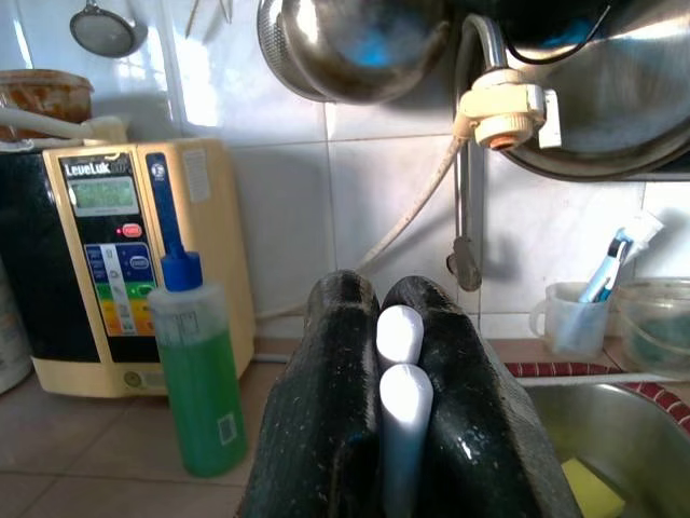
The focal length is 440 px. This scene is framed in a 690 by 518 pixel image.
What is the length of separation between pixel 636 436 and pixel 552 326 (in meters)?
0.142

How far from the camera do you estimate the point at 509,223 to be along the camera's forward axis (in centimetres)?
55.0

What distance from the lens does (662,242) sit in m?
0.538

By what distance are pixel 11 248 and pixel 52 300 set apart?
66mm

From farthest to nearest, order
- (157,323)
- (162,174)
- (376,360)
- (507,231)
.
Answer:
(507,231) → (162,174) → (157,323) → (376,360)

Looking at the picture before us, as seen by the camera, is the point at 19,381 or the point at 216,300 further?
the point at 19,381

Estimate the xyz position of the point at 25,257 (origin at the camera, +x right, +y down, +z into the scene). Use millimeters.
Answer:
(-329, 1, 441)

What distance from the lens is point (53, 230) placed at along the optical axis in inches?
16.69

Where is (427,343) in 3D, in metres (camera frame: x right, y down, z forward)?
(0.013, 0.014, 0.071)

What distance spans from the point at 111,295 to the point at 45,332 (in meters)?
0.102

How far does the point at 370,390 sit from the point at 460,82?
46.8 cm

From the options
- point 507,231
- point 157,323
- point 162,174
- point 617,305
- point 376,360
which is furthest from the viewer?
point 507,231

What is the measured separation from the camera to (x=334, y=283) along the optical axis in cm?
8.7

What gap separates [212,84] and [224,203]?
0.170 m

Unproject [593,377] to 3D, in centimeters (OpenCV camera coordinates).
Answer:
(28.2, 13.9, 49.5)

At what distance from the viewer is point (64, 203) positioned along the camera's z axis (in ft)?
1.355

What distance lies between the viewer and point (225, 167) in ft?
1.616

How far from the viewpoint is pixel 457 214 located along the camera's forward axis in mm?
527

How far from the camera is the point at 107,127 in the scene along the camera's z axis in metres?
0.456

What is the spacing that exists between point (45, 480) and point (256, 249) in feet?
1.078

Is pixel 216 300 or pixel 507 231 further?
pixel 507 231

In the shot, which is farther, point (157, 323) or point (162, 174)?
point (162, 174)

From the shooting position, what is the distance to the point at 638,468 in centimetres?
47.5
